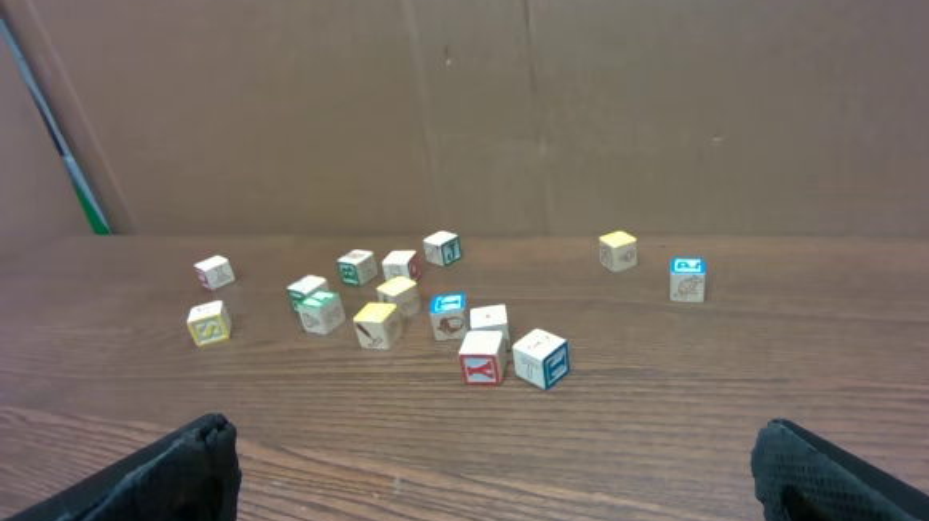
Depth to the green-faced cube @ (442, 245), please.
Answer:
Around 59.7 centimeters.
check: width of the Y-printed cube @ (541, 349) < 7.6 centimeters?
Answer:
Yes.
Can you tell how far the Y-printed cube @ (541, 349) is from the camera?
Answer:
Around 38.4 centimeters.
